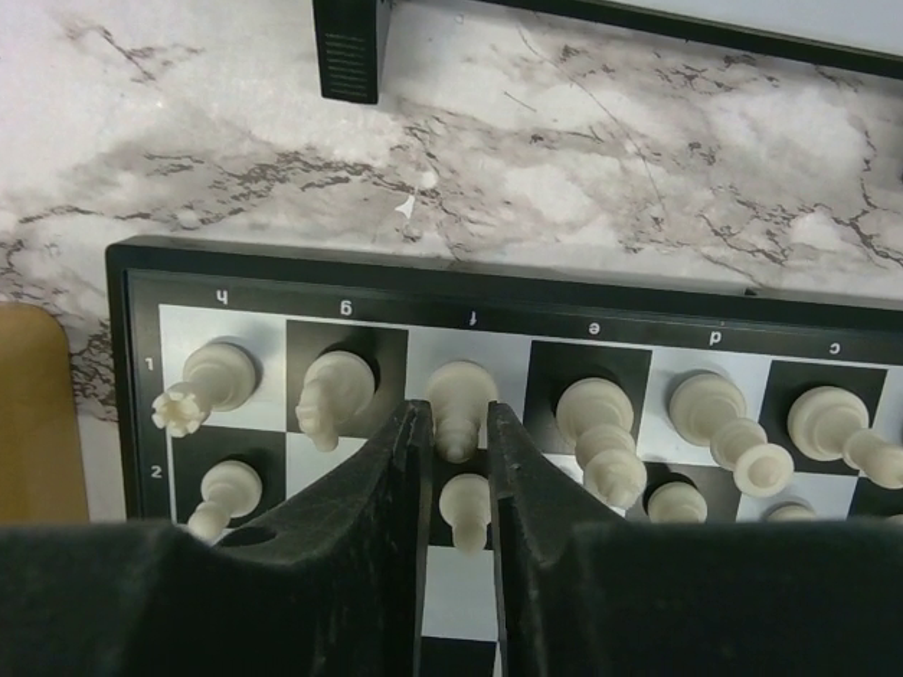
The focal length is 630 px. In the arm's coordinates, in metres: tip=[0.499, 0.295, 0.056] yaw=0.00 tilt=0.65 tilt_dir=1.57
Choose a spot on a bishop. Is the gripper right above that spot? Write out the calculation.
Bishop: pixel (458, 404)
Going straight down, the gripper lands at: (458, 404)
Error right in the image ≈ 0.000 m
Error up in the image ≈ 0.000 m
Image right, in the arm's axes = (cos(yaw), sin(yaw)) = (cos(0.00), sin(0.00)) = (1.000, 0.000)
Image up, in the arm's axes = (-sin(yaw), cos(yaw)) = (0.000, 1.000)
Move = error right * image right + error up * image up = 0.000 * (1.000, 0.000) + 0.000 * (0.000, 1.000) = (0.000, 0.000) m
New position = tip + move = (0.499, 0.295) + (0.000, 0.000) = (0.499, 0.295) m
Distance to move = sqrt(0.000^2 + 0.000^2) = 0.000 m
Lined up (within 0.02 m)? 0.000 < 0.02, so yes
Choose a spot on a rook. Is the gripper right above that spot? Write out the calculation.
Rook: pixel (212, 378)
Going straight down, the gripper lands at: (458, 404)
Error right in the image ≈ -0.060 m
Error up in the image ≈ 0.008 m
Image right, in the arm's axes = (cos(yaw), sin(yaw)) = (cos(0.00), sin(0.00)) = (1.000, 0.000)
Image up, in the arm's axes = (-sin(yaw), cos(yaw)) = (0.000, 1.000)
Move = error right * image right + error up * image up = -0.060 * (1.000, 0.000) + 0.008 * (0.000, 1.000) = (-0.060, 0.008) m
New position = tip + move = (0.499, 0.295) + (-0.060, 0.008) = (0.439, 0.303) m
Distance to move = sqrt((-0.060)^2 + 0.008^2) = 0.061 m
Lined up (within 0.02 m)? 0.061 >= 0.02, so no
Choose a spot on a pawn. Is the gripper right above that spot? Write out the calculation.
Pawn: pixel (464, 504)
Going straight down, the gripper lands at: (458, 404)
Error right in the image ≈ 0.001 m
Error up in the image ≈ -0.029 m
Image right, in the arm's axes = (cos(yaw), sin(yaw)) = (cos(0.00), sin(0.00)) = (1.000, 0.000)
Image up, in the arm's axes = (-sin(yaw), cos(yaw)) = (0.000, 1.000)
Move = error right * image right + error up * image up = 0.001 * (1.000, 0.000) + (-0.029) * (0.000, 1.000) = (0.001, -0.029) m
New position = tip + move = (0.499, 0.295) + (0.001, -0.029) = (0.500, 0.266) m
Distance to move = sqrt(0.001^2 + (-0.029)^2) = 0.029 m
Lined up (within 0.02 m)? 0.029 >= 0.02, so no
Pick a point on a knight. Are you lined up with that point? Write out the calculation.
Knight: pixel (334, 393)
Going straight down, the gripper lands at: (458, 404)
Error right in the image ≈ -0.028 m
Error up in the image ≈ 0.006 m
Image right, in the arm's axes = (cos(yaw), sin(yaw)) = (cos(0.00), sin(0.00)) = (1.000, 0.000)
Image up, in the arm's axes = (-sin(yaw), cos(yaw)) = (0.000, 1.000)
Move = error right * image right + error up * image up = -0.028 * (1.000, 0.000) + 0.006 * (0.000, 1.000) = (-0.028, 0.006) m
New position = tip + move = (0.499, 0.295) + (-0.028, 0.006) = (0.471, 0.301) m
Distance to move = sqrt((-0.028)^2 + 0.006^2) = 0.029 m
Lined up (within 0.02 m)? 0.029 >= 0.02, so no
